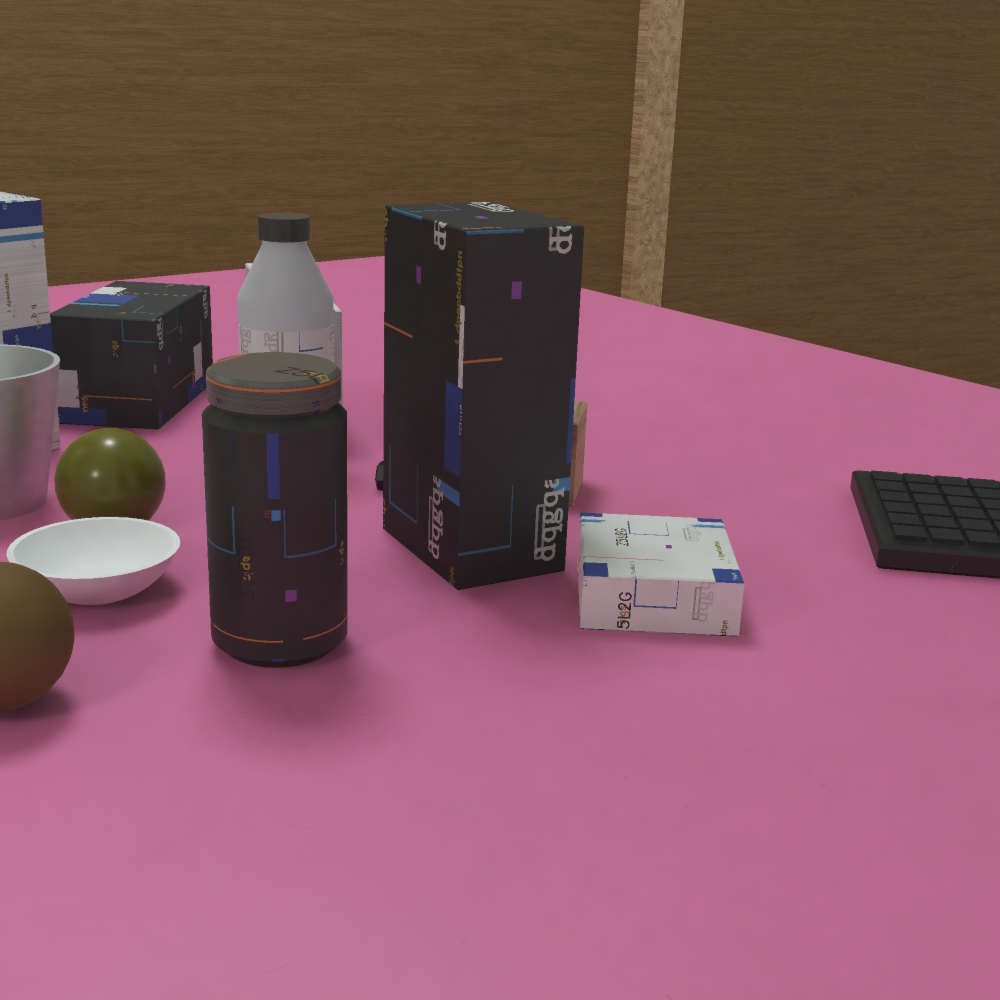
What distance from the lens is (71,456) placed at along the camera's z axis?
2.214ft

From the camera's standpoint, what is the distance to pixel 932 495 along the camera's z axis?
759 mm

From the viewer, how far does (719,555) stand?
62.9cm

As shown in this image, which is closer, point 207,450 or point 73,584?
point 207,450

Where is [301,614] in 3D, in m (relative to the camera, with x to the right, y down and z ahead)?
(-0.083, 0.048, 0.552)

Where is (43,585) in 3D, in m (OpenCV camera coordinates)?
(-0.178, 0.033, 0.511)

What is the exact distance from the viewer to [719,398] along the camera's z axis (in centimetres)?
101.2

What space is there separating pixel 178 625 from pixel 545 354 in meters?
0.213

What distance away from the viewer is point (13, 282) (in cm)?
78.2

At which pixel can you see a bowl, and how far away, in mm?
(97, 556), 655 mm

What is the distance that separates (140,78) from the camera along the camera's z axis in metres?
2.830

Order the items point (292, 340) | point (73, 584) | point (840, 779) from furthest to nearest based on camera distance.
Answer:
point (292, 340), point (73, 584), point (840, 779)

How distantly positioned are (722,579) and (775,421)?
14.99 inches

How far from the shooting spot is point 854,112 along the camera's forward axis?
12.138 feet

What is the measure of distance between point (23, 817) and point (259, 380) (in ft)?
0.606

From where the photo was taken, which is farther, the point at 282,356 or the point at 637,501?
the point at 637,501

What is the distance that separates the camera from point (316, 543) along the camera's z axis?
0.546 metres

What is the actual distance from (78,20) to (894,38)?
2.216 metres

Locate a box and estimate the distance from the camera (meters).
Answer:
(132, 353), 0.866 meters
